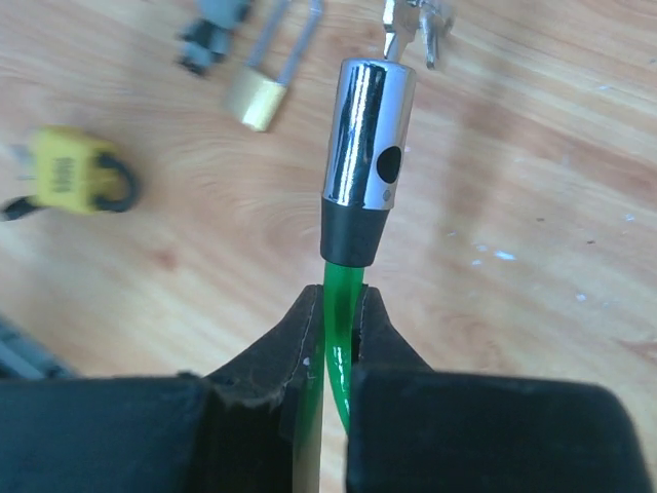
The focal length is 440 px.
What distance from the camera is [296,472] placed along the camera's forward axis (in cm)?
6.7

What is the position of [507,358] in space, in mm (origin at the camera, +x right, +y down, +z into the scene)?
(88, 55, 210)

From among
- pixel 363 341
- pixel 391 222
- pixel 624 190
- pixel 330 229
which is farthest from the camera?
pixel 391 222

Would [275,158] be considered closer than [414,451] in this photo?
No

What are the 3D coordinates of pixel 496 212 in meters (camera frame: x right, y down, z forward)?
(0.079, -0.016, 0.203)

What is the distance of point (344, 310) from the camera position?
0.118 meters

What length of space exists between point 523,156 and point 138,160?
8.72 inches

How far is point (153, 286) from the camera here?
11.25 inches

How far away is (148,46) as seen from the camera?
10.35 inches

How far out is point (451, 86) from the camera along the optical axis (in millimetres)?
203

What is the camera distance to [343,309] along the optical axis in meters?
0.118

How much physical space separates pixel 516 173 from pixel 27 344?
35.9cm

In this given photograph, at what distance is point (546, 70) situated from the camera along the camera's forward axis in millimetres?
187

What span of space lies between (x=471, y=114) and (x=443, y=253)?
2.64 inches

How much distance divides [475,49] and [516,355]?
146 millimetres

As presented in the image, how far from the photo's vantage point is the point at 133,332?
0.297 m

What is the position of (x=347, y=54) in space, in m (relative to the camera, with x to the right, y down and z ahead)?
(0.010, -0.096, 0.219)

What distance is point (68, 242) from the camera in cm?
30.8

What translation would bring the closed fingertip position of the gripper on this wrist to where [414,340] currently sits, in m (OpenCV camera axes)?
(0.042, 0.032, 0.077)

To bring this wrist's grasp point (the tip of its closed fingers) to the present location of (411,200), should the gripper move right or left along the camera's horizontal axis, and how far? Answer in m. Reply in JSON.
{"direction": "right", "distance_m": 0.039}

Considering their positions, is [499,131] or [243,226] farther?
[243,226]

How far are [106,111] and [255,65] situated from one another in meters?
0.108

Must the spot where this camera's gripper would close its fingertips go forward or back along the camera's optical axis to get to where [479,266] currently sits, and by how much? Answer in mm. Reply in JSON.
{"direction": "forward", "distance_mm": 60}

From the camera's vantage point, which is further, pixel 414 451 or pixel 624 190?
pixel 624 190

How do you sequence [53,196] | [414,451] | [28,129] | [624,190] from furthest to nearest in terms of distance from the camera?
1. [28,129]
2. [53,196]
3. [624,190]
4. [414,451]

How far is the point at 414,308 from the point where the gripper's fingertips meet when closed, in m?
0.087

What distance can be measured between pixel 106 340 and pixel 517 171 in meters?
0.280
